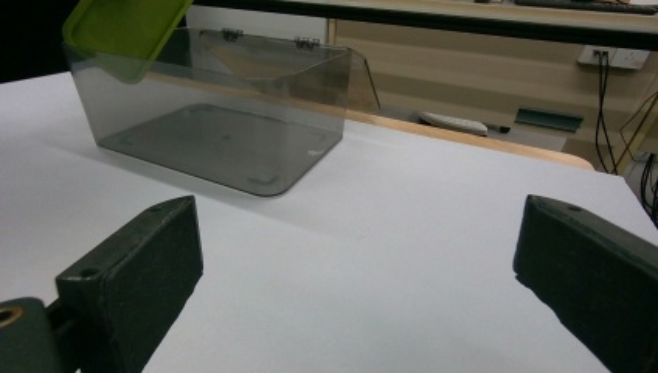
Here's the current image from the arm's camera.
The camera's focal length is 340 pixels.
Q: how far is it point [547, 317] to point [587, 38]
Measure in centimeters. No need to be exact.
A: 96 cm
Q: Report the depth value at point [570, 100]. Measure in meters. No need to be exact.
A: 1.18 m
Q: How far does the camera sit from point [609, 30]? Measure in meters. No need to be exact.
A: 0.82 m
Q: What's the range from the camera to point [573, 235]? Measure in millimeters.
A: 74 mm
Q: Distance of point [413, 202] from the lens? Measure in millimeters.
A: 288 mm
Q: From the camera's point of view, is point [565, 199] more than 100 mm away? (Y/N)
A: Y
